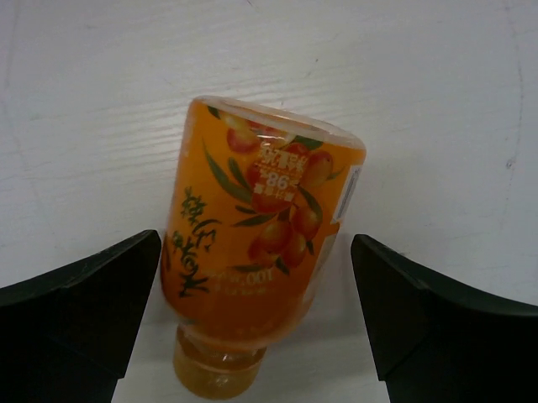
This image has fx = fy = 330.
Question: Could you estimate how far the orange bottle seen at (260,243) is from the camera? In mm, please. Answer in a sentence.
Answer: The orange bottle seen at (260,243) has a depth from the camera of 96mm.

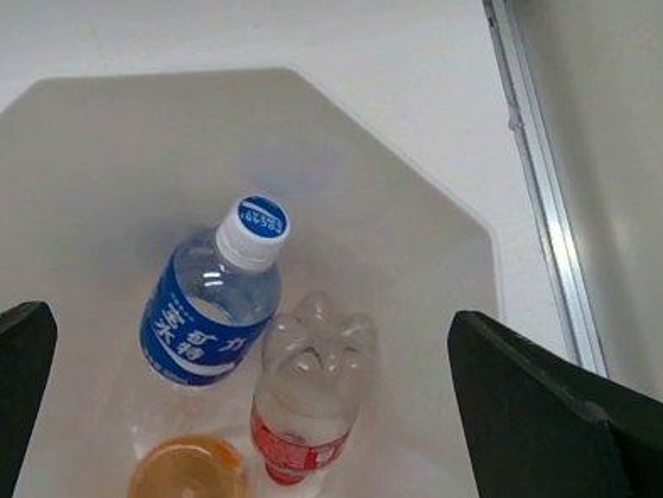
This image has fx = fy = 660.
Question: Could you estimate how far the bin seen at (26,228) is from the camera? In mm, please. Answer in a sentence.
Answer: The bin has a depth from the camera of 264mm.

